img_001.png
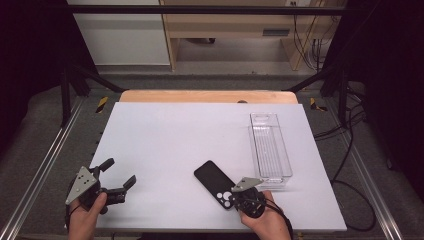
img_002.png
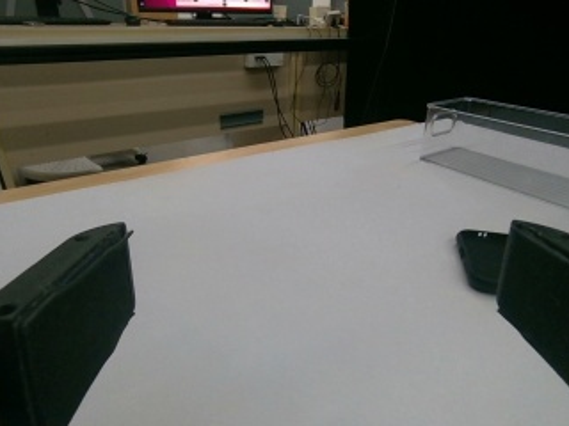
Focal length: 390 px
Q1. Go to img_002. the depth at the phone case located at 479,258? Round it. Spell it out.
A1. Twelve inches

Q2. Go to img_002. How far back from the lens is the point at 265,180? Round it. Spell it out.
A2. Eighteen inches

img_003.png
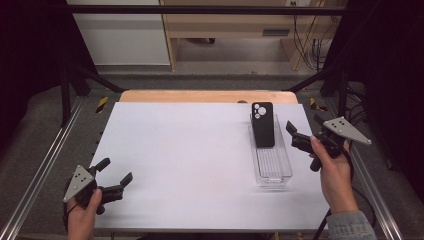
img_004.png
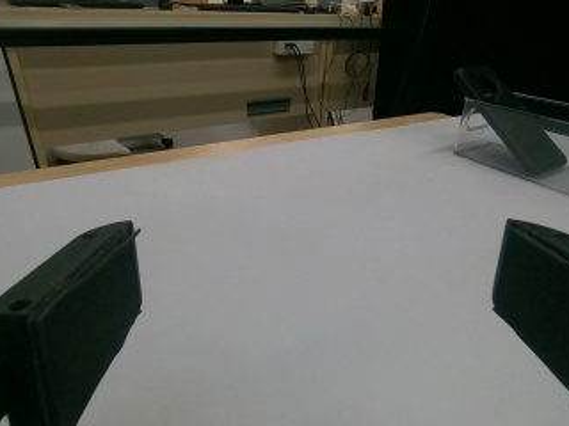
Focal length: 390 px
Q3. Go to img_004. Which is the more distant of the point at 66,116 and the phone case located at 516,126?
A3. The point at 66,116

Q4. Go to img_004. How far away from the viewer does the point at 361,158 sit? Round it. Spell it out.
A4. Nineteen inches

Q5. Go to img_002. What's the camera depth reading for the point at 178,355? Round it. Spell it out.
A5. Eight inches

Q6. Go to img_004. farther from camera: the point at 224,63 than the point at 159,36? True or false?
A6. True

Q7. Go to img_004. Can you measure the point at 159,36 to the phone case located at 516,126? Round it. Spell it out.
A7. Thirty-seven inches

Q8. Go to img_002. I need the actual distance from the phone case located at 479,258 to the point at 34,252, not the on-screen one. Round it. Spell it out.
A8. Fourteen inches

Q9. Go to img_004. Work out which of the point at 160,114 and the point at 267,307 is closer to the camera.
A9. The point at 267,307

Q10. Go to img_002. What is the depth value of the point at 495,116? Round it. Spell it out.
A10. Twenty inches

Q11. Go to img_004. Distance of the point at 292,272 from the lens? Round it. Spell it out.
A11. Eleven inches

